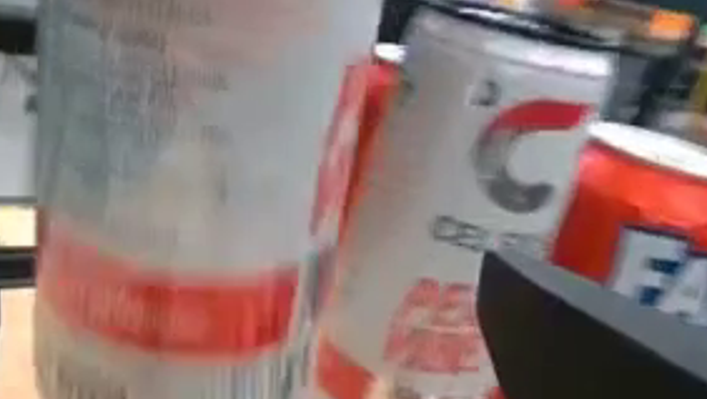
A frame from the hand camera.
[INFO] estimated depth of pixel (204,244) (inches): 5.3
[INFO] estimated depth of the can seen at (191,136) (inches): 5.0
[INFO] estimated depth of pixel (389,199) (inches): 9.6
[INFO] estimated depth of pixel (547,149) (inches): 8.9
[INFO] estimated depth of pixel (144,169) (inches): 5.1
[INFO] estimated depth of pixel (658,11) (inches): 113.2
